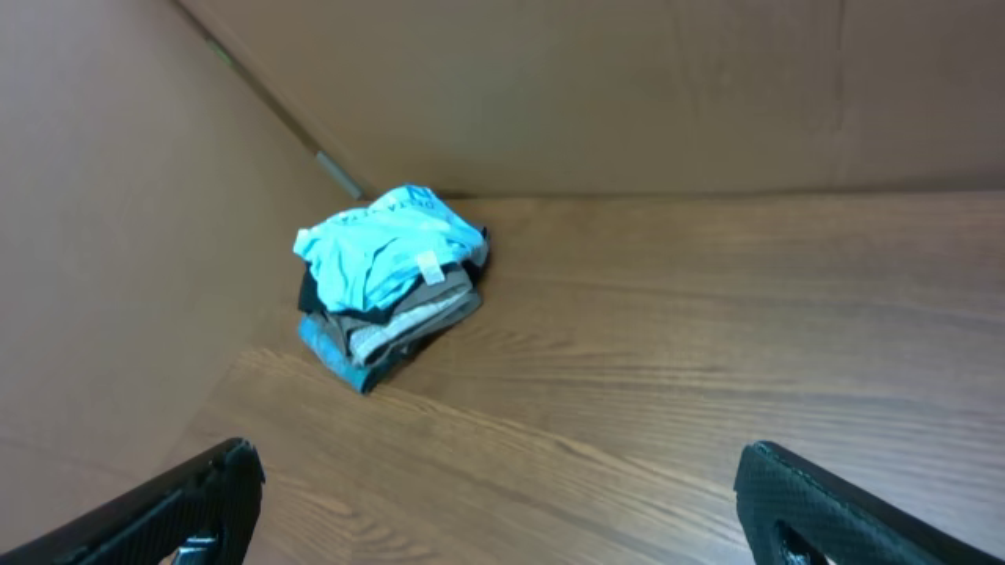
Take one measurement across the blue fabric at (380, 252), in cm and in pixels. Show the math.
True size ≈ 22.7 cm
Edges: (317, 280), (460, 218)
Size in the image = sqrt((460 - 317)^2 + (280 - 218)^2) = 156 px
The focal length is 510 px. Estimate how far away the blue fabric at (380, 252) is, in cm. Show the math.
Distance from the camera = focal length * true size / size in the image = 510 * 22.7 / 156 = 74.2 cm
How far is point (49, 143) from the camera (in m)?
0.716
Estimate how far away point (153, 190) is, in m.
0.833
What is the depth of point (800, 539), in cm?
7.9
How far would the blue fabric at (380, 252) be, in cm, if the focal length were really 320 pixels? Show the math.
Distance from the camera = focal length * true size / size in the image = 320 * 22.7 / 156 = 46.6 cm
